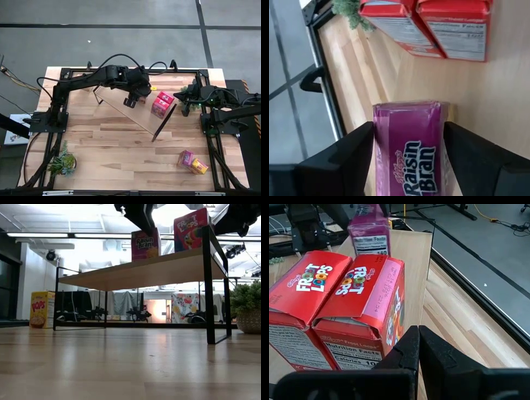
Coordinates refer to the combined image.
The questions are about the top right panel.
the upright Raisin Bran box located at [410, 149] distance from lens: 0.093 metres
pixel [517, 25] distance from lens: 0.185 metres
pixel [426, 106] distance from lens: 0.093 metres
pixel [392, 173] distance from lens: 0.096 metres
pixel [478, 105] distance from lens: 0.197 metres
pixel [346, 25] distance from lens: 0.477 metres
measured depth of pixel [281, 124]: 1.969 metres
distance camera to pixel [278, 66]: 2.063 metres
